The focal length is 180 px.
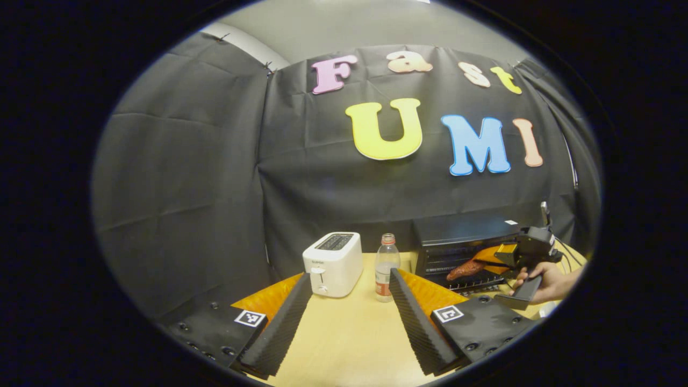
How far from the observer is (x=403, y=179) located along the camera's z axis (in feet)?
2.346

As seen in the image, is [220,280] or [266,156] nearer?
[220,280]

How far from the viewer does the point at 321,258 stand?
421 mm

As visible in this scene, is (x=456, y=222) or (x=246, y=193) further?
(x=246, y=193)

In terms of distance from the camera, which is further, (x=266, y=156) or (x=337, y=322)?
(x=266, y=156)

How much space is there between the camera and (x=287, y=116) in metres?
0.829

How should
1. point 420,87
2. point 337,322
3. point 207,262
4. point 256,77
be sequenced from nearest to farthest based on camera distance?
point 337,322
point 207,262
point 420,87
point 256,77

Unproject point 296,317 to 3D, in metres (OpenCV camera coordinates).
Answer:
(-0.032, 0.095, 0.087)

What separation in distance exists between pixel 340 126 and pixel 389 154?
0.935 ft

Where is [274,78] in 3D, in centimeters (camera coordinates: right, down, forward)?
(-49.0, -95.2, 86.5)

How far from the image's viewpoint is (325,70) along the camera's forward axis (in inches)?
32.43

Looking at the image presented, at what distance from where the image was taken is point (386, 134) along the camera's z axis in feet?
2.382

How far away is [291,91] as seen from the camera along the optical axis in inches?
33.49

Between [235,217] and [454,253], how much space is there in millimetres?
806

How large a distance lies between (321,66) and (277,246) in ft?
4.360

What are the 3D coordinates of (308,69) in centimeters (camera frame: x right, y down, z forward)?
(-24.4, -98.6, 84.1)

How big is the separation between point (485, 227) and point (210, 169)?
1000 mm

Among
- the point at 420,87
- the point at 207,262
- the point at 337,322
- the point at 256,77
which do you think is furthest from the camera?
the point at 256,77

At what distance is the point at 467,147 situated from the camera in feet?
2.021

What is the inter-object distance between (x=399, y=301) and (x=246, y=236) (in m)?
0.764

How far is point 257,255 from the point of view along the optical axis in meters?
0.718

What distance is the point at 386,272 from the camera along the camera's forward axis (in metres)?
0.381

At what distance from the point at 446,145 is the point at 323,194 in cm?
63.5
